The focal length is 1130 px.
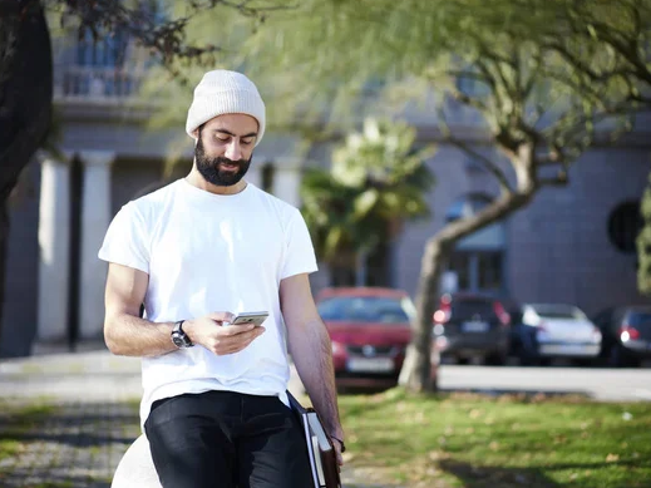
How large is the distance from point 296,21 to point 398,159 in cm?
1681

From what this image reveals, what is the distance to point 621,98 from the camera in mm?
12914

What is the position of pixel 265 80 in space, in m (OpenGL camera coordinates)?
(-0.82, 2.23, -15.44)

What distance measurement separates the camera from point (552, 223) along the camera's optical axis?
34.7 meters

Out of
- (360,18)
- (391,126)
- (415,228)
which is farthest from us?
(415,228)

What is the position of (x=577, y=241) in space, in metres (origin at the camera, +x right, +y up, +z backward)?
(7.78, 0.08, -34.84)

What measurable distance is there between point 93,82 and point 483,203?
12.4 metres

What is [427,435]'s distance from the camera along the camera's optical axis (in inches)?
437

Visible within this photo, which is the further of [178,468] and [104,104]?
[104,104]

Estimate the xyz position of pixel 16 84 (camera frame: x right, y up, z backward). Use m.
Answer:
(-1.71, 0.88, -6.29)

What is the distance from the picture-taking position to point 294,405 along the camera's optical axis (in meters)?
3.60

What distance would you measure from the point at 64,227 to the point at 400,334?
1614cm

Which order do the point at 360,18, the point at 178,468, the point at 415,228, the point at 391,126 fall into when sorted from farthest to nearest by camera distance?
the point at 415,228 → the point at 391,126 → the point at 360,18 → the point at 178,468

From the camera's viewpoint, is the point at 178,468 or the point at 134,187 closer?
the point at 178,468

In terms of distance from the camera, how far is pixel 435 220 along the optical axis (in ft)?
111

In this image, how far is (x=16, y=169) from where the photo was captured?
6174 millimetres

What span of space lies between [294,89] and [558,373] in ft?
34.0

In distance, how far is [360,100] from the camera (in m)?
22.7

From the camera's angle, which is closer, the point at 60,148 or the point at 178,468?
the point at 178,468

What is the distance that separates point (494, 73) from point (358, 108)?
34.4 feet

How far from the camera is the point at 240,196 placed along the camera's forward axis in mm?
3729

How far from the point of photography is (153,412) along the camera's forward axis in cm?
348

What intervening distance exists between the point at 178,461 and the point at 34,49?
3.79m
